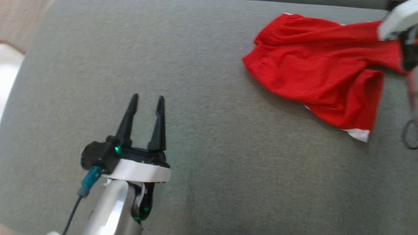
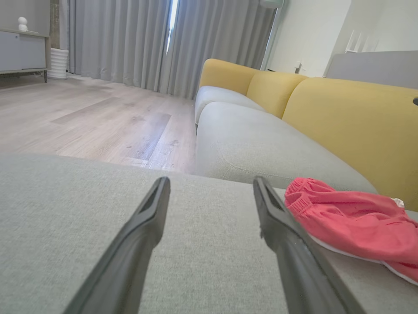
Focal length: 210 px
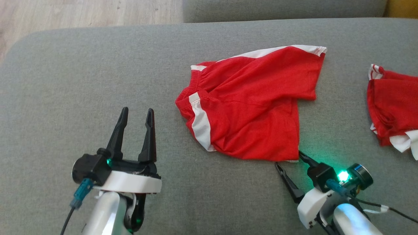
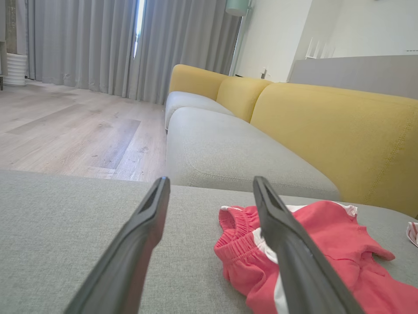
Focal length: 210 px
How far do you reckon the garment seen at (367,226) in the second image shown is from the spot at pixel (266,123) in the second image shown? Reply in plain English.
Measured point to point, the garment seen at (367,226) in the second image shown and the spot at pixel (266,123) in the second image shown are 0.83 metres apart.
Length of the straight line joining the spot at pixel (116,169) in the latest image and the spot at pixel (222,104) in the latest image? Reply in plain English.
The direct distance between the spot at pixel (116,169) in the latest image and the spot at pixel (222,104) in the latest image works out to 1.55 metres.
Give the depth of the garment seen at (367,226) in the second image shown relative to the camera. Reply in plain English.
Judging by eye, the garment seen at (367,226) in the second image shown is 0.29 metres from the camera.
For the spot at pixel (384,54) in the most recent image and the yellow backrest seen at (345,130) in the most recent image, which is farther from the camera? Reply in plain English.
When the spot at pixel (384,54) in the most recent image and the yellow backrest seen at (345,130) in the most recent image are compared by camera distance, the farther is the spot at pixel (384,54) in the most recent image.
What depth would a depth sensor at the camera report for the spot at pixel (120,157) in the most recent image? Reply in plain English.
The spot at pixel (120,157) in the most recent image is at a depth of 1.33 metres.
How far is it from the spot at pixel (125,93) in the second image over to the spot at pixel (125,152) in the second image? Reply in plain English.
The spot at pixel (125,93) in the second image and the spot at pixel (125,152) in the second image are 1.87 metres apart.
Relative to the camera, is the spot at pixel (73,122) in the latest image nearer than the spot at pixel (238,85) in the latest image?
Yes
